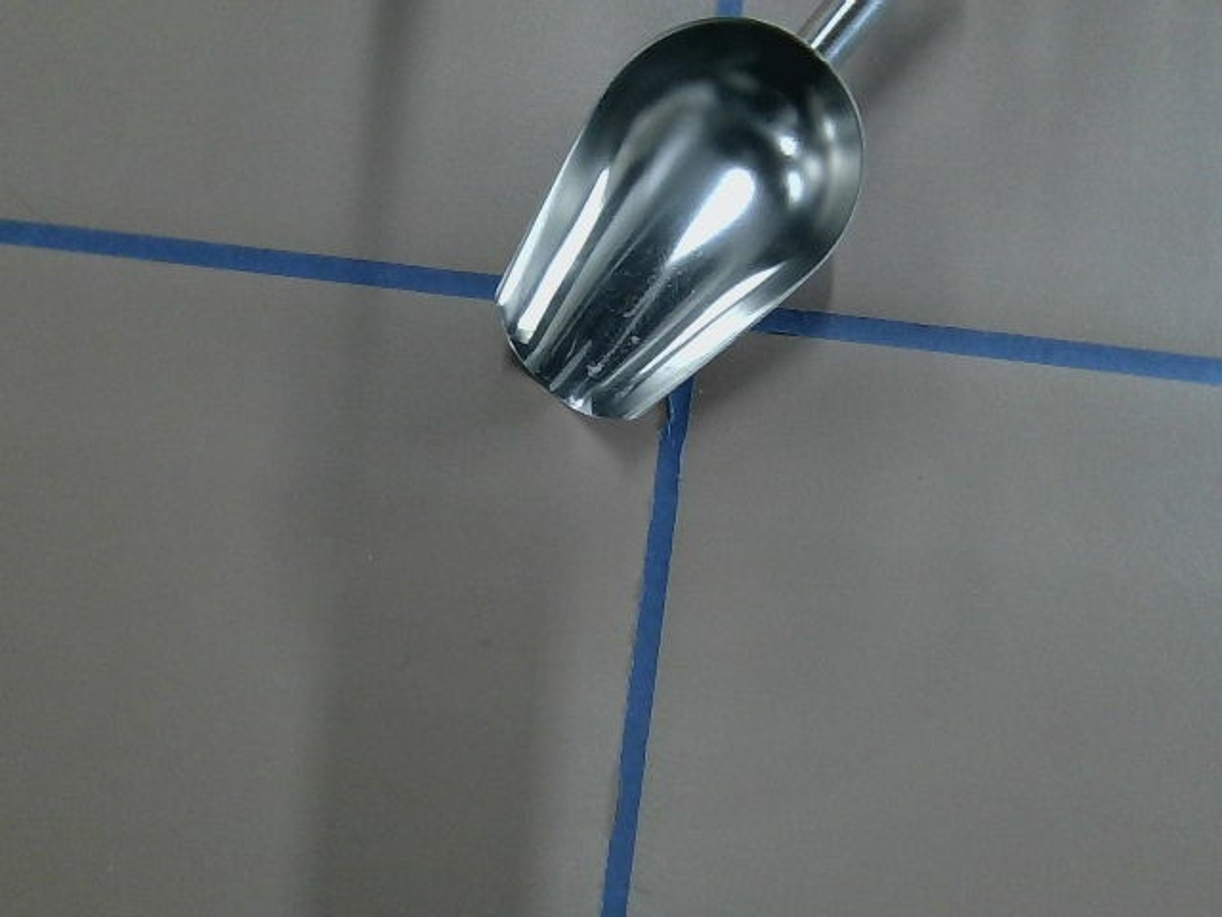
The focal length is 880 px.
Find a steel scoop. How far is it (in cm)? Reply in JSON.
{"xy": [701, 195], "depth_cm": 31.8}
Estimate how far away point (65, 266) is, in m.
0.355
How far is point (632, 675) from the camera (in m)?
0.342
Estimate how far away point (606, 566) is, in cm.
34.3
